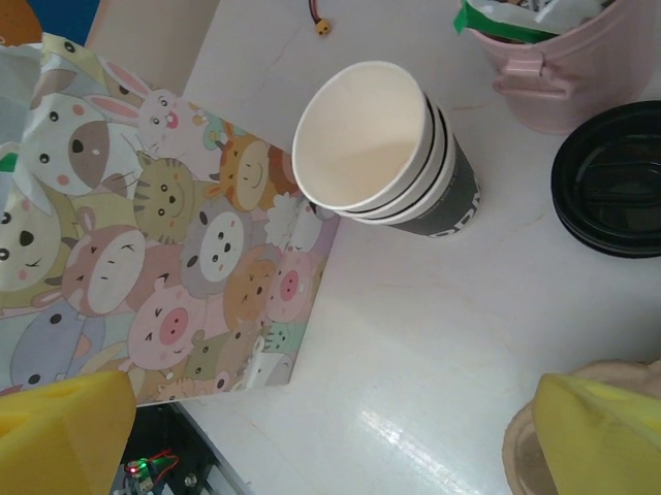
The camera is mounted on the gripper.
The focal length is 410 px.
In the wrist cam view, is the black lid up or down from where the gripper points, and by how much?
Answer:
About 0.3 centimetres up.
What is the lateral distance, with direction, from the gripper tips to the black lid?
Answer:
17.3 centimetres right, more or less.
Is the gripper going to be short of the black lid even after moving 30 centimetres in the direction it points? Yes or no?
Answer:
No
